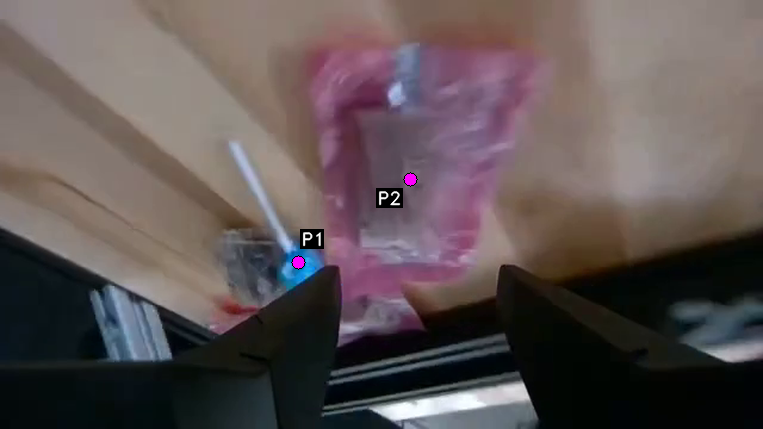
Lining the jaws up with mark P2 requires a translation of 0.003 m to the left and 0.018 m up.
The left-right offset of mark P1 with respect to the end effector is 0.050 m to the left.
